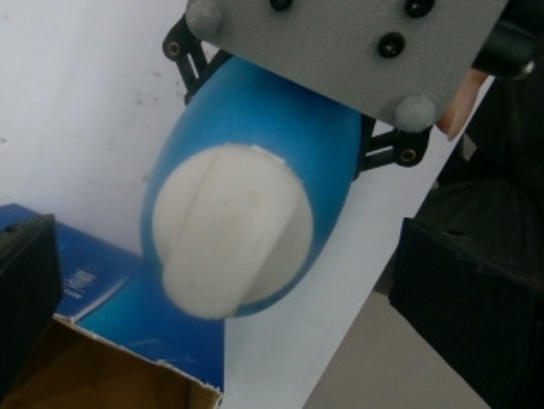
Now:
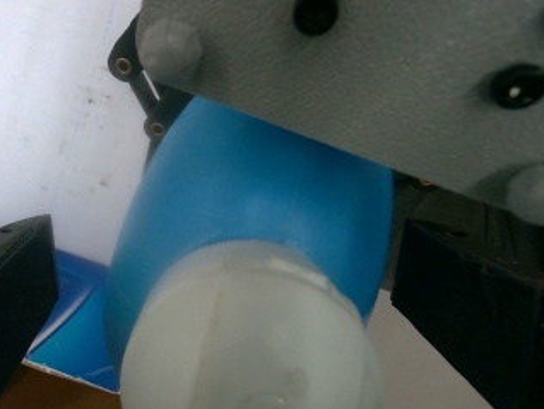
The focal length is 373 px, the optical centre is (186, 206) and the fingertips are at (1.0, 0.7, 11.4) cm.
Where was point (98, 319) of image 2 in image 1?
[137, 295]
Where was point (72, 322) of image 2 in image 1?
[115, 298]
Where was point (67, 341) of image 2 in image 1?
[111, 314]
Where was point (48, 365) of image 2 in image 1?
[95, 331]
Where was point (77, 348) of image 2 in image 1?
[120, 320]
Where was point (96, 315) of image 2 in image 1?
[135, 293]
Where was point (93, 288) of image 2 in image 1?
[132, 273]
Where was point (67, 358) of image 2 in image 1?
[111, 329]
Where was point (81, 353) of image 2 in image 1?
[124, 325]
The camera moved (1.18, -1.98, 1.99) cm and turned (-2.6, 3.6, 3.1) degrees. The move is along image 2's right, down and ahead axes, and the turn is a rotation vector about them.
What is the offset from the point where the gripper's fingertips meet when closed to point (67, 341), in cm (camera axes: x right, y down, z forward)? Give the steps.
Same point in image 1: (111, 314)
Lens distortion: small
With the camera's turn undone = (111, 314) rotated by (2.6, -3.6, -3.1) degrees = (93, 302)
Shift in y = 302 - 341 = -39 px
Pixels from centre = 302 - 206 = 96 px
Depth = (focal length · move down - pixels from centre · move ahead) / shift = (373 · (-1.98) - 96 · 1.99) / (-39) = (-738.54 - 191.04) / (-39) = -929.58 / (-39) = 23.8 cm
Right of the camera = (x - centre x) · depth / focal length = (67 - 186) · 23.8 / 373 = -7.6 cm
Down from the camera = (y - centre y) · depth / focal length = (341 - 206) · 23.8 / 373 = 8.6 cm
From the fingertips = (right, down, depth) - fingertips = (-7.6, 8.6, 23.8) - (1.0, 0.7, 11.4) = (-8.6, 7.9, 12.4) cm
Would closing now pinch that exact spot? no
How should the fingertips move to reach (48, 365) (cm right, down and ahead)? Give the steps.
Same point in image 1: (95, 331)
Lens distortion: small
With the camera's turn undone = (95, 331) rotated by (2.6, -3.6, -3.1) degrees = (78, 320)
Shift in y = 320 - 365 = -45 px
Pixels from centre = 320 - 206 = 114 px
Depth = (focal length · move down - pixels from centre · move ahead) / shift = (373 · (-1.98) - 114 · 1.99) / (-45) = (-738.54 - 226.86) / (-45) = -965.4 / (-45) = 21.5 cm
Right of the camera = (x - centre x) · depth / focal length = (48 - 186) · 21.5 / 373 = -8.0 cm
Down from the camera = (y - centre y) · depth / focal length = (365 - 206) · 21.5 / 373 = 9.2 cm
From the fingertips = (right, down, depth) - fingertips = (-8.0, 9.2, 21.5) - (1.0, 0.7, 11.4) = (-9.0, 8.5, 10.1) cm
Would closing now pinch that exact spot? no
